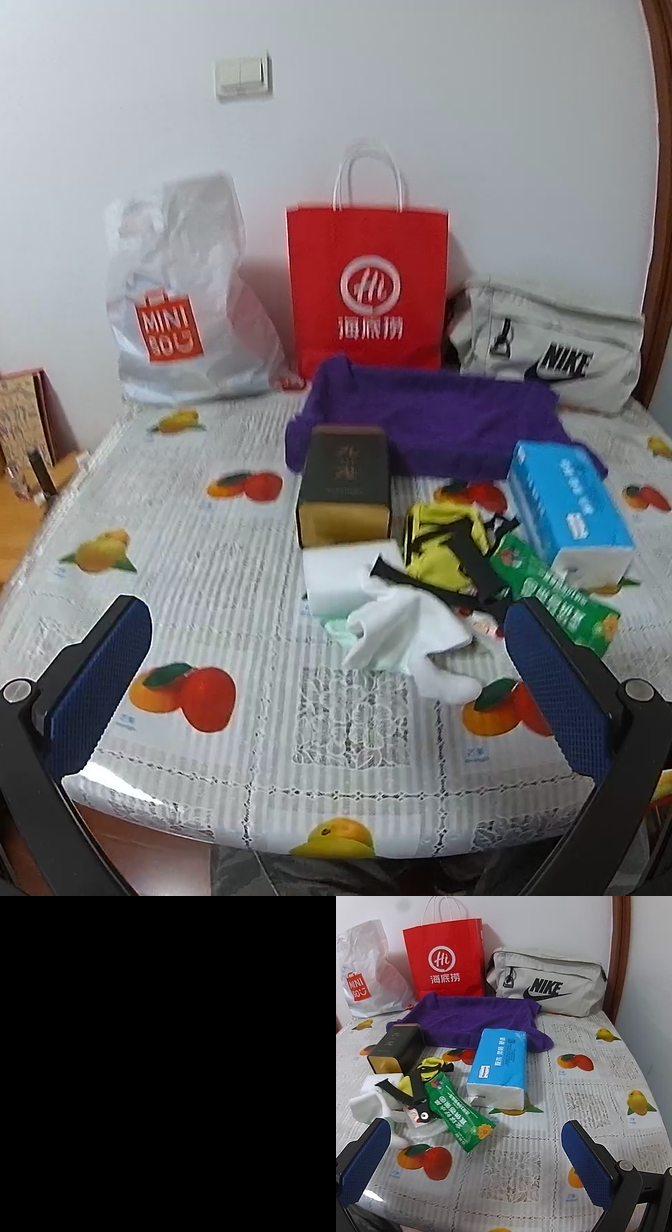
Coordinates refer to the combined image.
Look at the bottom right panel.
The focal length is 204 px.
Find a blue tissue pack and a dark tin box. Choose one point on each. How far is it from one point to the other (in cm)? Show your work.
Blue tissue pack: at (499, 1066), depth: about 32.0 cm
Dark tin box: at (395, 1049), depth: about 37.4 cm
Difference across the image: about 19.7 cm
Depth difference = 37.4 - 32.0 = 5.4 cm
Total distance = sqrt(difference across the image^2 + depth difference^2) = sqrt(19.7^2 + 5.4^2) = 20.4 cm
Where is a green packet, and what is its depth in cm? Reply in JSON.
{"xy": [461, 1112], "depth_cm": 28.0}
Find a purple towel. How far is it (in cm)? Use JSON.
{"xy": [475, 1017], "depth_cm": 56.0}
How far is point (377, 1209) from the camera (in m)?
0.205
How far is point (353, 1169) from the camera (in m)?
0.065
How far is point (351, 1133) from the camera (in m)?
0.298
